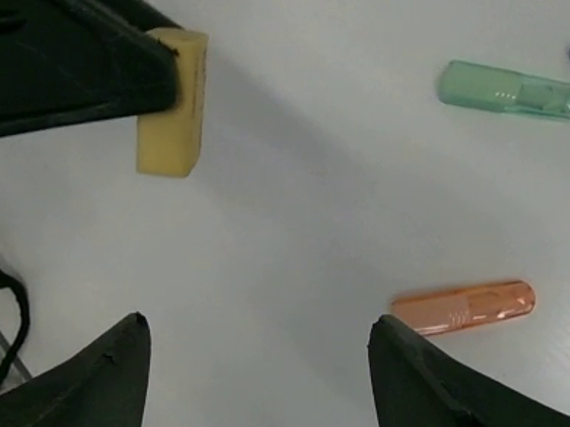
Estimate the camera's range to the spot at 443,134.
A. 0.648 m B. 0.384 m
B

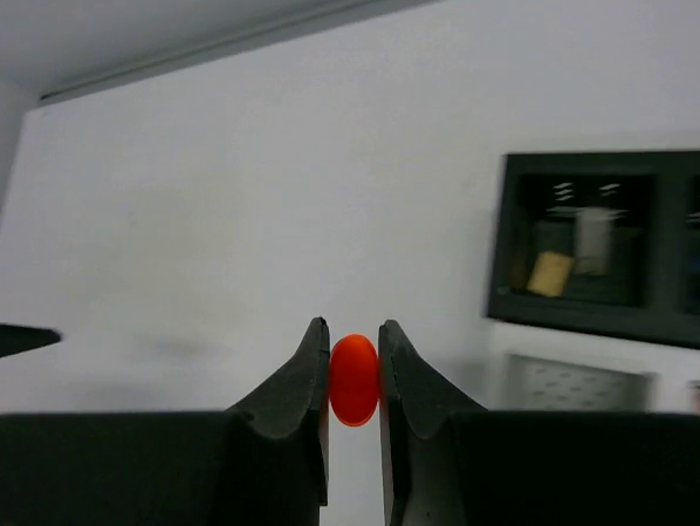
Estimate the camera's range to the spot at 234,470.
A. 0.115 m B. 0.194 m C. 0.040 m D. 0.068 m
C

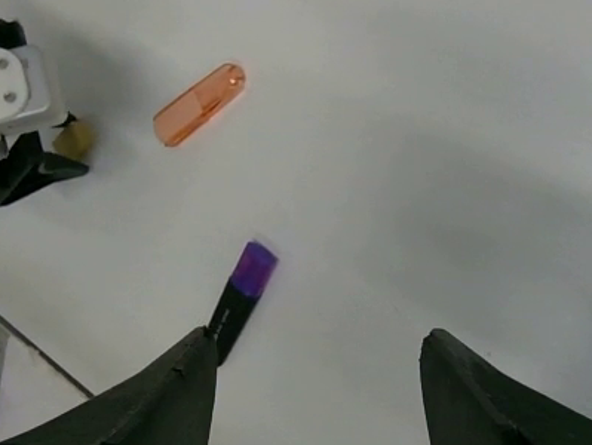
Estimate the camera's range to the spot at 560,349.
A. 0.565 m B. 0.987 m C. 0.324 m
C

